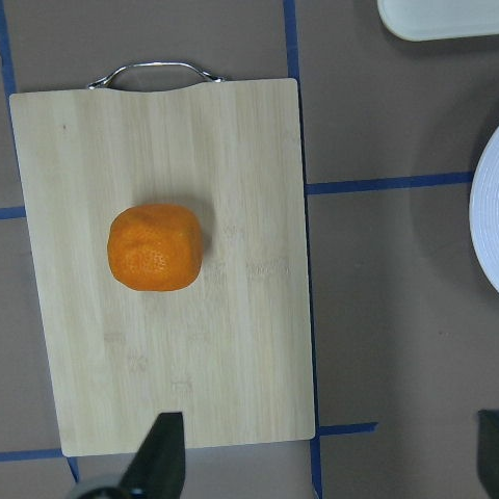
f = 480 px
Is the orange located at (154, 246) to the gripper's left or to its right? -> left
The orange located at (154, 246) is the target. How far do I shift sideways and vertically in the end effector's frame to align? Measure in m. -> 0.114 left / 0.039 up
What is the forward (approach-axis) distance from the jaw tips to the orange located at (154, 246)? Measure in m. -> 0.206
